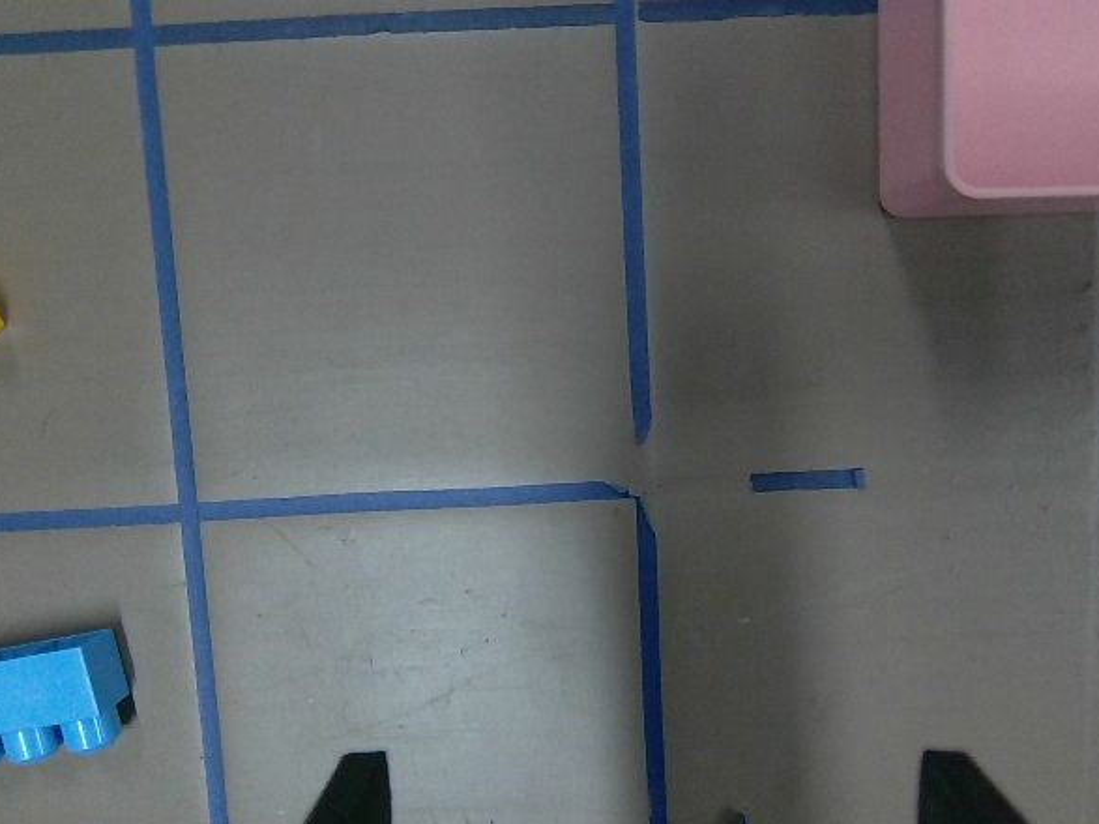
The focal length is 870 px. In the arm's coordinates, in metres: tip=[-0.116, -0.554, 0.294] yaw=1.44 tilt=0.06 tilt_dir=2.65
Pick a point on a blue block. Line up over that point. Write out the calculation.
Blue block: pixel (57, 691)
Spot straight below the gripper: (610, 527)
Offset right in the image ≈ -0.280 m
Offset up in the image ≈ -0.074 m
Image right, in the arm's axes = (cos(yaw), sin(yaw)) = (cos(1.44), sin(1.44)) = (0.130, 0.991)
Image up, in the arm's axes = (-sin(yaw), cos(yaw)) = (-0.991, 0.130)
Move = offset right * image right + offset up * image up = -0.280 * (0.130, 0.991) + (-0.074) * (-0.991, 0.130) = (0.037, -0.287) m
New position = tip + move = (-0.116, -0.554) + (0.037, -0.287) = (-0.079, -0.841) m
Length of the move = sqrt(0.037^2 + (-0.287)^2) = 0.289 m
Lined up before moving (within 0.02 m)? 0.289 >= 0.02, so no
